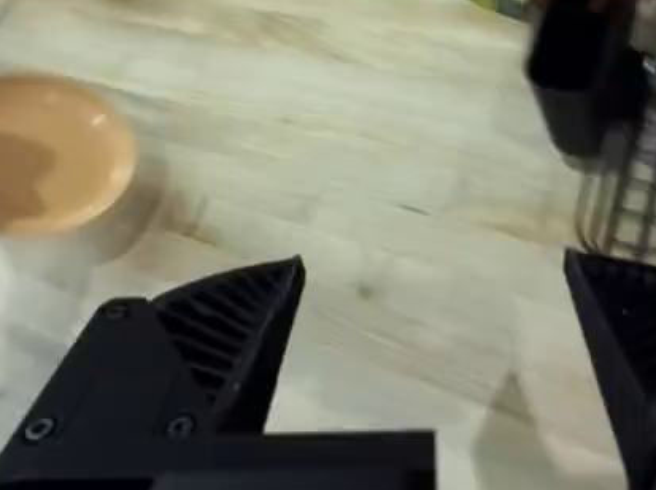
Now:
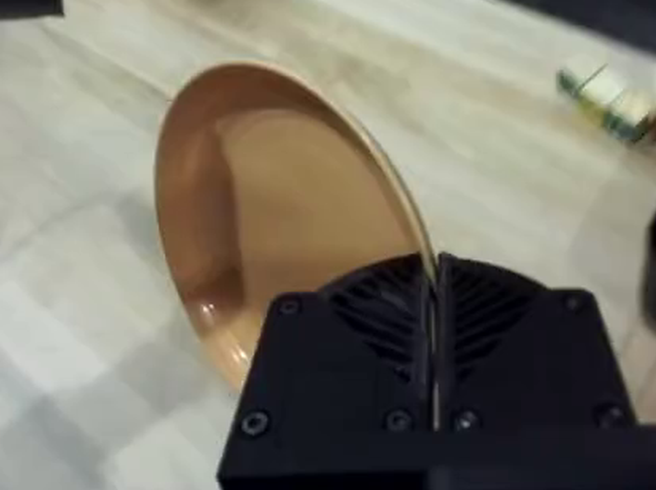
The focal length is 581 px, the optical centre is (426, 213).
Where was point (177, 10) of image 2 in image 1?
[102, 15]
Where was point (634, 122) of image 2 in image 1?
out of view
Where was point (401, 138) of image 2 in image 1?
[328, 70]
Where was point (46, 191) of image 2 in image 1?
hidden
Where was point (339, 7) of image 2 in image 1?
out of view
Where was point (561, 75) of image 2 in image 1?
out of view
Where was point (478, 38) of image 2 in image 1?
out of view
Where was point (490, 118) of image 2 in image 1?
[401, 31]
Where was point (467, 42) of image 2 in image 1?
out of view
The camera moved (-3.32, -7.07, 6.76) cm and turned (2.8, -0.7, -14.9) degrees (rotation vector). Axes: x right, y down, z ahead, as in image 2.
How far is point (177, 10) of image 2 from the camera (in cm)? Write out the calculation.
In image 1: (102, 15)
Lens distortion: small
Without the rotation = (102, 15) rotated by (-2.8, 0.7, 14.9) degrees = (174, -26)
Shift in y = -26 - 10 = -36 px
Pixels from centre = -26 - 213 = -239 px
Depth = (focal length × move down - pixels from centre × move ahead) / shift = (581 × (-7.07) - (-239) × 6.76) / (-36) = (-4107.67 - (-1615.64)) / (-36) = -2492.03 / (-36) = 69.2 cm
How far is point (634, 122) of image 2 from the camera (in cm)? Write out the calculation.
In image 1: out of view, so can't triangulate
Depth ≈ 48.8 cm
